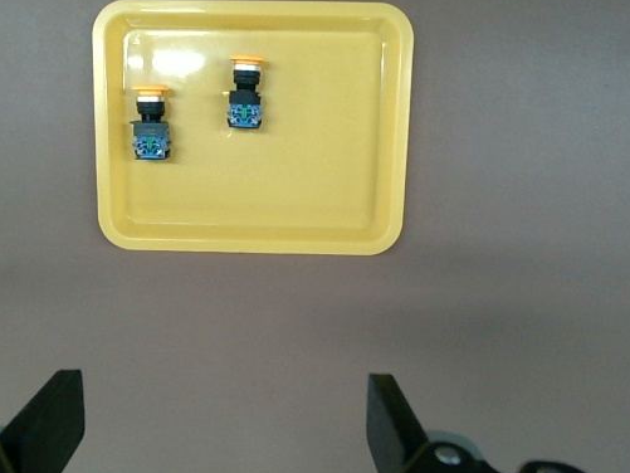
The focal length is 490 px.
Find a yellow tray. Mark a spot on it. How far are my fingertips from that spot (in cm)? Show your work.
Where the fingertips would meet: at (230, 384), depth: about 16.4 cm
Yellow tray: at (311, 183), depth: about 55.5 cm
Ahead = object depth - fingertip depth = 55.5 - 16.4 = 39.1 cm
Right of the fingertips: about 6.6 cm
Down from the fingertips: about -8.7 cm
Straight-line distance = sqrt(ahead^2 + right^2 + down^2) = sqrt(39.1^2 + 6.6^2 + (-8.7)^2) = 40.6 cm
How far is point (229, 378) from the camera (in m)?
0.589
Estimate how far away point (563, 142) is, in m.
0.538
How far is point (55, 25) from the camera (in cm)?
53.7
